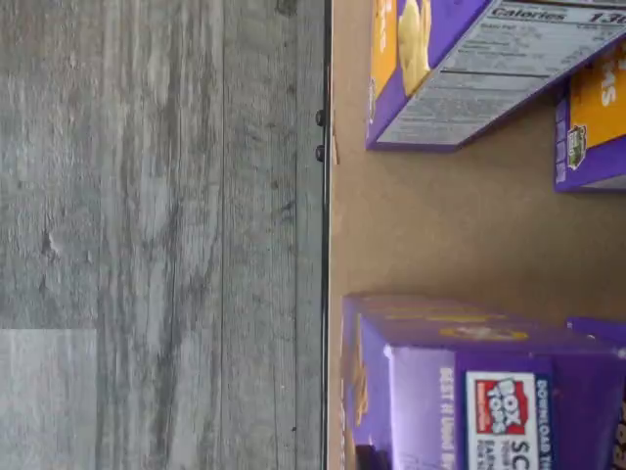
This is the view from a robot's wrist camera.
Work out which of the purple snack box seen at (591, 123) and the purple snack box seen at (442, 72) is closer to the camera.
The purple snack box seen at (442, 72)
